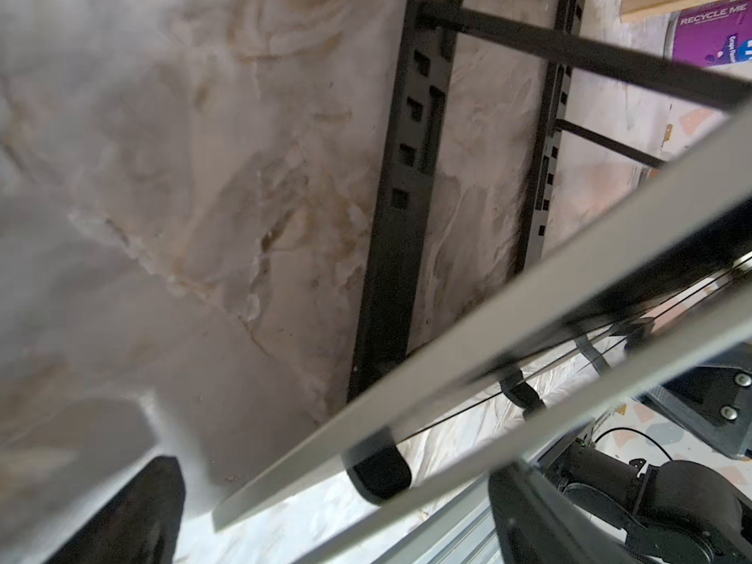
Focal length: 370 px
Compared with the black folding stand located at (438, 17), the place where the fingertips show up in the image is lower.
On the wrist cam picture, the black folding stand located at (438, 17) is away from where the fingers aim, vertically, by 104 millimetres up.
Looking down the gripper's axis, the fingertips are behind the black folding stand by 104 millimetres.
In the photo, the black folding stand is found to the right of the gripper.
